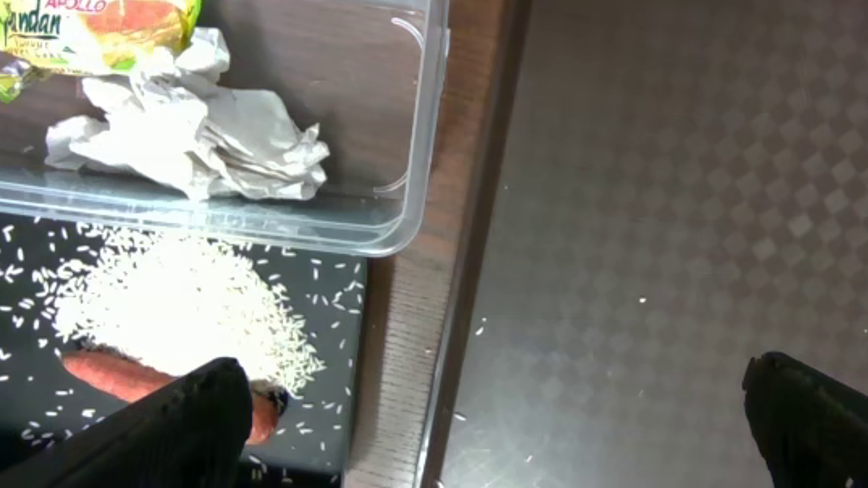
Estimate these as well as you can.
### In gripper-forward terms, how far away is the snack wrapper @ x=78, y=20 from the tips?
22cm

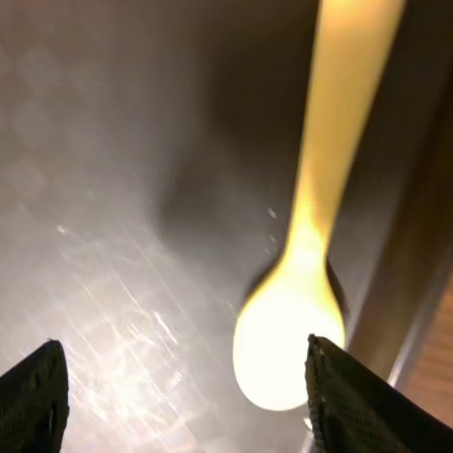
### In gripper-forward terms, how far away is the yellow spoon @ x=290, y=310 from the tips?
4cm

